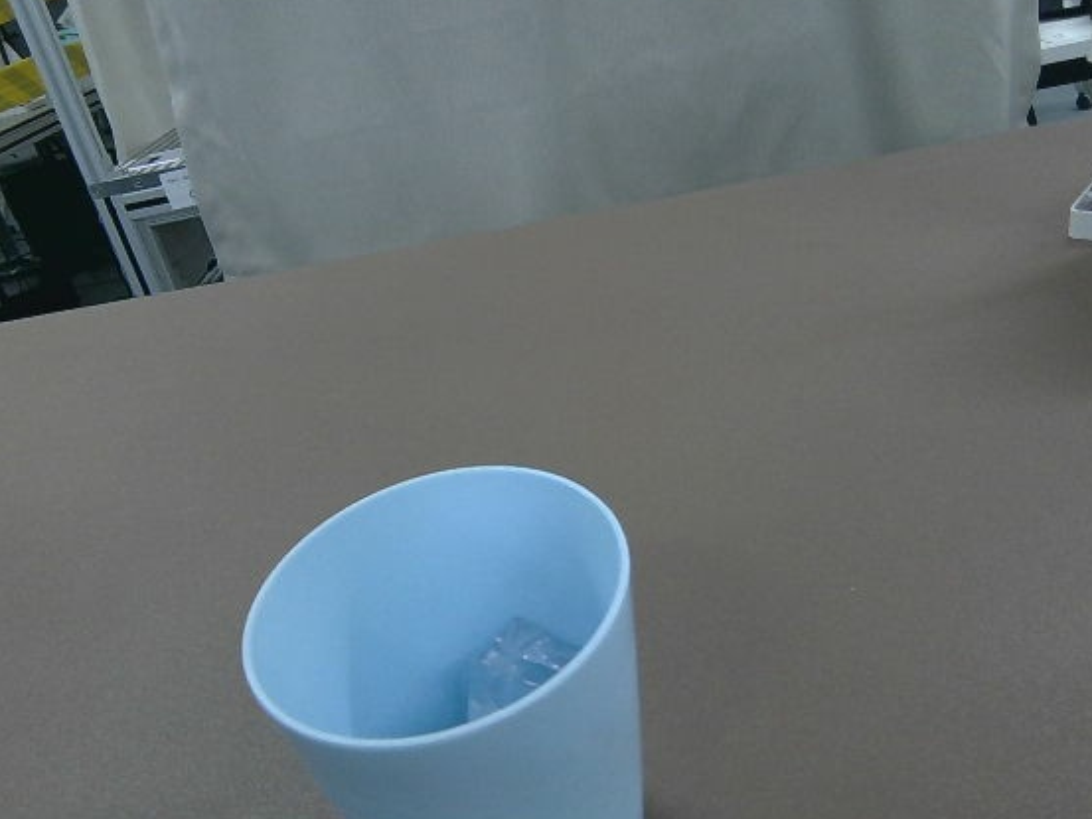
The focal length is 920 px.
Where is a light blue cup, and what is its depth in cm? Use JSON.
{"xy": [370, 620], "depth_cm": 21.2}
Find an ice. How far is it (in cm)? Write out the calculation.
Location: (524, 656)
Edge pixels: (466, 713), (548, 631)
Size in the image = sqrt((548 - 466)^2 + (713 - 631)^2) = 116 px
Physical size ≈ 2.7 cm
Distance from the camera = focal length * physical size / size in the image = 920 * 2.7 / 116 = 21.4 cm
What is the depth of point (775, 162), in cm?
114.2
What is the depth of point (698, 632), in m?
0.264
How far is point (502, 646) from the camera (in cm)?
22.0
